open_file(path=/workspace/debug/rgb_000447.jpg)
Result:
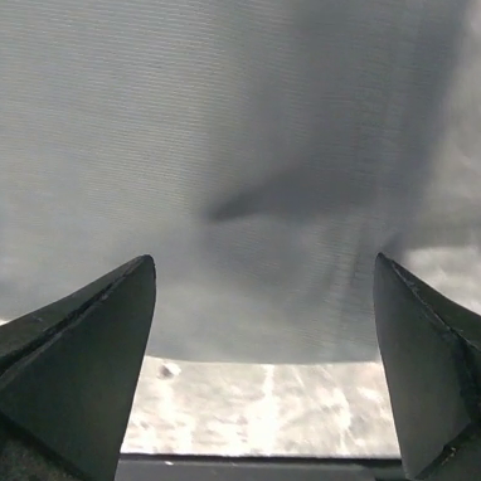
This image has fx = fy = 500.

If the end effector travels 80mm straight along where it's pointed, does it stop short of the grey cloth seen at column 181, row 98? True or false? false
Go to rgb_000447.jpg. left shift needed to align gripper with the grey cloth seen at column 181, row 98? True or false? true
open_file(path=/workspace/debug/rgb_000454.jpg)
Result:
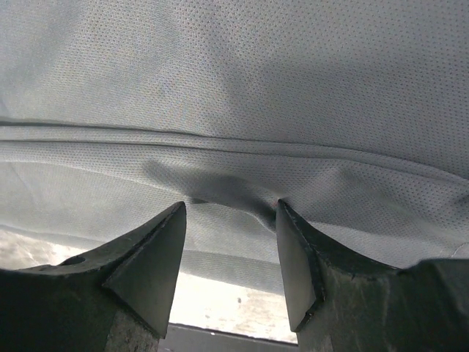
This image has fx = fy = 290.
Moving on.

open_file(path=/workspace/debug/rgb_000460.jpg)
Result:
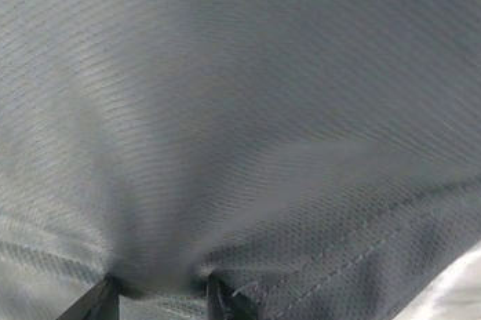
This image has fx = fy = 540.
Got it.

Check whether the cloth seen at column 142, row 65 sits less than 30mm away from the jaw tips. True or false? false
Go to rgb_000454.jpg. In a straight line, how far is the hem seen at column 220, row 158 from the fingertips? ~32mm
